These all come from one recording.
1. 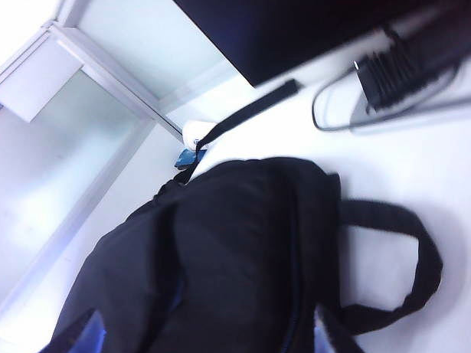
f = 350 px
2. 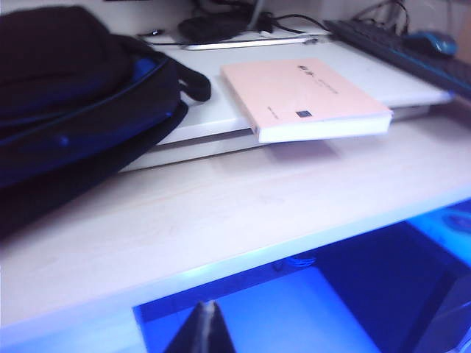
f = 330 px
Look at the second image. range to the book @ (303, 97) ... 40.6cm
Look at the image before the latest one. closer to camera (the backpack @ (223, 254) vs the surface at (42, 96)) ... The backpack @ (223, 254)
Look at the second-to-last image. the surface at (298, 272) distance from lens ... 26.9cm
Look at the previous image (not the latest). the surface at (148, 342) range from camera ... 33.4cm
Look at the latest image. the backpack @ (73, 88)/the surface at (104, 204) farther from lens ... The surface at (104, 204)
